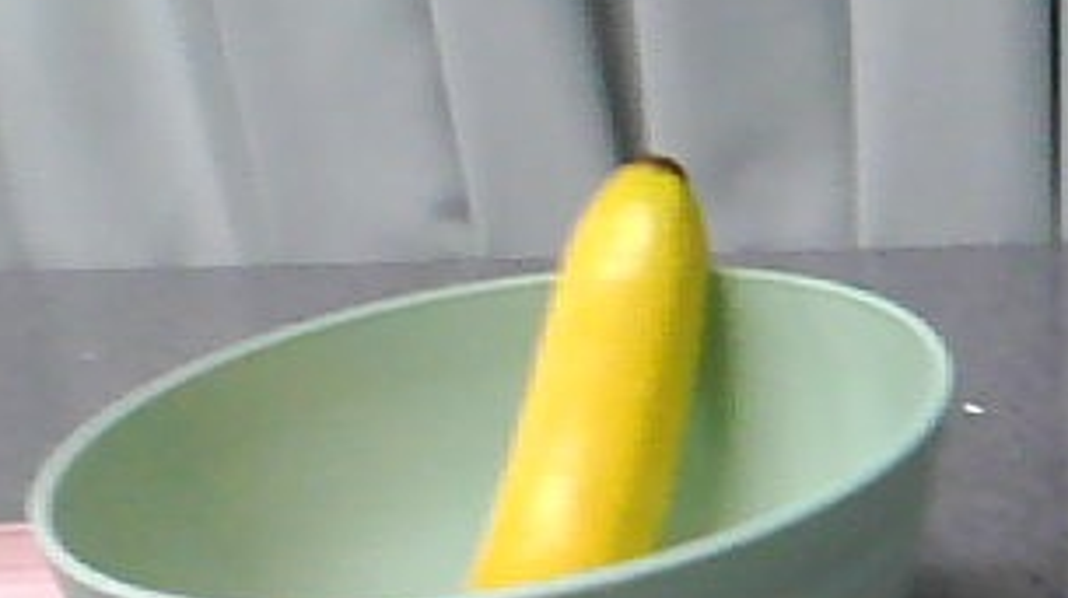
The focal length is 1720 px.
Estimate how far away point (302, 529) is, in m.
0.457
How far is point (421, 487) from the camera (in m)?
0.479
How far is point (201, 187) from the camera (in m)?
0.904
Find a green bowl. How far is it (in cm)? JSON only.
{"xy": [260, 529], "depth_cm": 44.8}
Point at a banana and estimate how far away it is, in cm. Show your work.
Pixel: (586, 484)
Edge pixels: (532, 362), (687, 407)
Span in pixels = sqrt((687 - 532)**2 + (407 - 362)**2) = 161 px
True span ~ 4.1 cm
Depth = focal length * true span / span in pixels = 1720 * 4.1 / 161 = 43.8 cm
